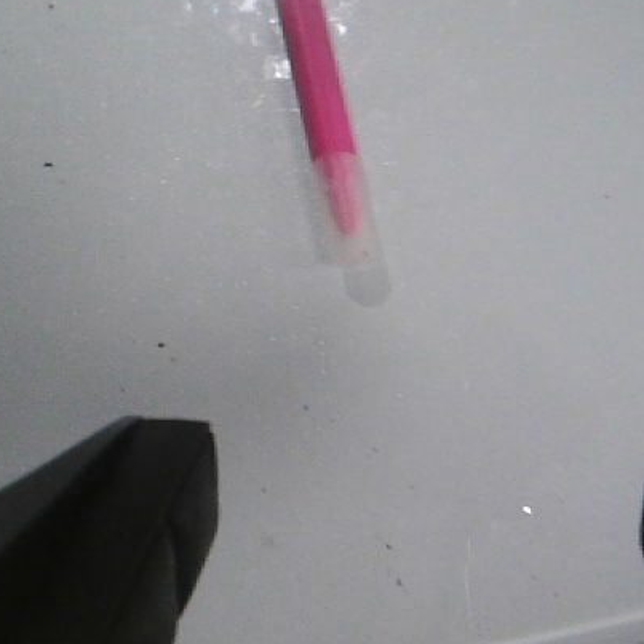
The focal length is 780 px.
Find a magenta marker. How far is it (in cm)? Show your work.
Pixel: (349, 232)
Edge pixels: (307, 134), (350, 124)
Apparent size = √((350 - 307)² + (134 - 124)²) = 44 px
True size ≈ 1.5 cm
Depth = focal length · true size / apparent size = 780 · 1.5 / 44 = 26.6 cm
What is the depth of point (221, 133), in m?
0.27
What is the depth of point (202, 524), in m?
0.10
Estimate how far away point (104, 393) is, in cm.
25.7
